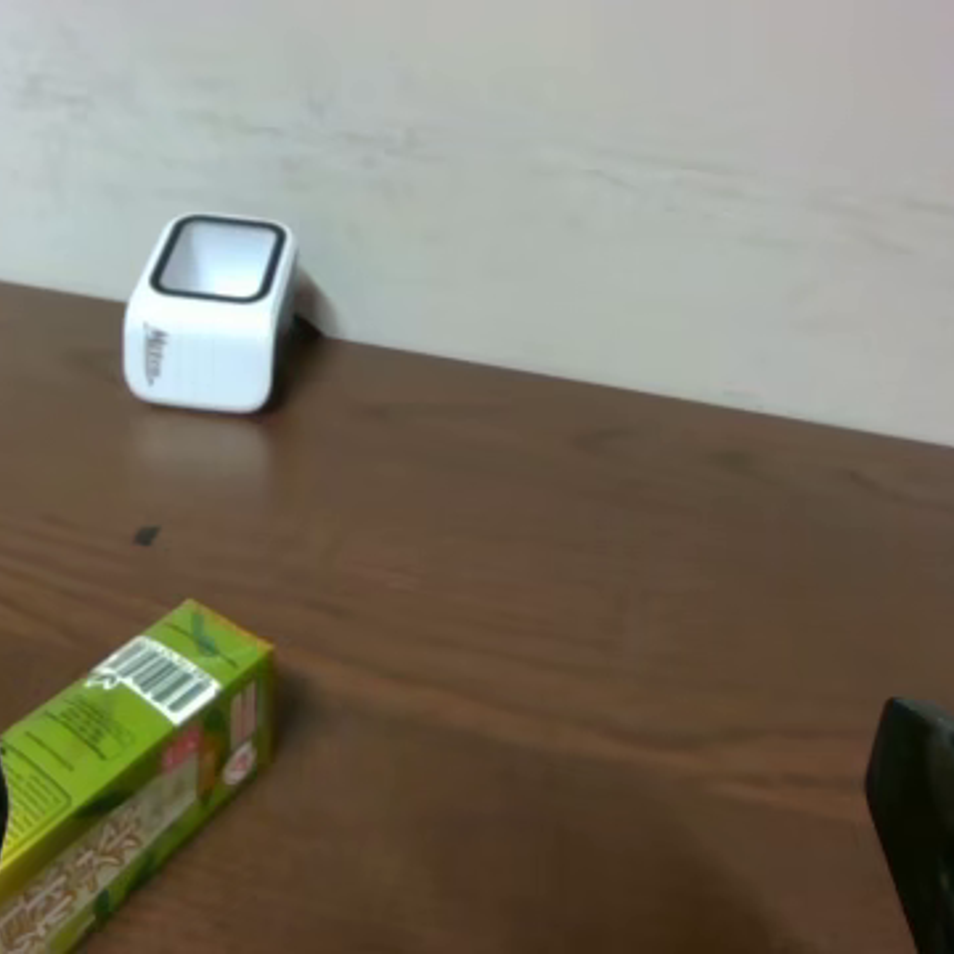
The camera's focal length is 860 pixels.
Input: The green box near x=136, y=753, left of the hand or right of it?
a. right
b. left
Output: b.
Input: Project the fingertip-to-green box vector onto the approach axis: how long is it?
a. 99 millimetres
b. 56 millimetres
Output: a.
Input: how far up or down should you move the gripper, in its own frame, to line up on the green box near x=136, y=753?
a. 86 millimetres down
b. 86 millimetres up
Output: a.
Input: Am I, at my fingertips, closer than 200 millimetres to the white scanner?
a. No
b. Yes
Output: a.
